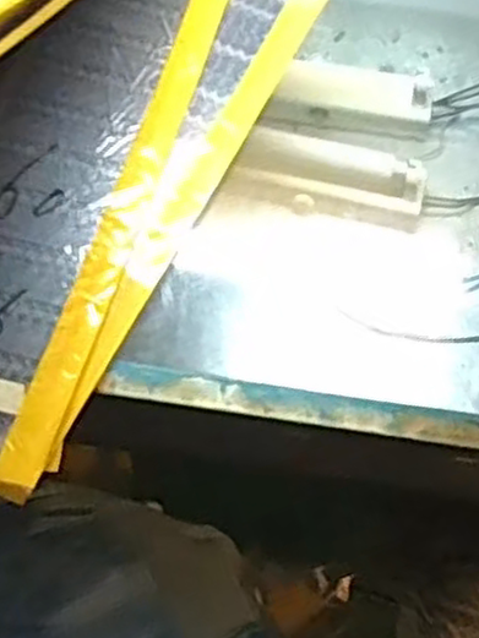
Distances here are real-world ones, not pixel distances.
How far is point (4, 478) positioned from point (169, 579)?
26.5 centimetres

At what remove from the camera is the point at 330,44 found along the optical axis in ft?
2.882

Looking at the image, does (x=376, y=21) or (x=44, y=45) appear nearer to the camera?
(x=44, y=45)

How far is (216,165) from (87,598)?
0.394 metres

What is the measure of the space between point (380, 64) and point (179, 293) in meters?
0.406

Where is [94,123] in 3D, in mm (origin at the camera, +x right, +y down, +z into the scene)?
(-104, -144, 646)

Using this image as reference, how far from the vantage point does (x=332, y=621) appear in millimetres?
1236

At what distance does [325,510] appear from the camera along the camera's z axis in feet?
4.108

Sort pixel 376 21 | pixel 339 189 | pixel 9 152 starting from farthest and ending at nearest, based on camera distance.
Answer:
pixel 376 21
pixel 339 189
pixel 9 152

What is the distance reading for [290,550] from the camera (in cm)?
125.9

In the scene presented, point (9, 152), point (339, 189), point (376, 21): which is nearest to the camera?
point (9, 152)

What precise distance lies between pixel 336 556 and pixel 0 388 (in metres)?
0.796

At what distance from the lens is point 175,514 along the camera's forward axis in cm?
87.3

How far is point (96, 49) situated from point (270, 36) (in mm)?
133

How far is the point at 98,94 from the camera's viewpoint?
0.655 m

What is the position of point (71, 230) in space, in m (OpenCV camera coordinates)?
(-0.115, -0.061, 0.612)

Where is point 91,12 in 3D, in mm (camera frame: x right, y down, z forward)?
(-113, -238, 683)

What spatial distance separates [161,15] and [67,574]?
479mm

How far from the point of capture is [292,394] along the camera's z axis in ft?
1.856

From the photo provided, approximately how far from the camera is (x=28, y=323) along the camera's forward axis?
1.925 ft

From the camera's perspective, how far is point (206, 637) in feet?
2.431

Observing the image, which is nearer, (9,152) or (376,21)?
(9,152)
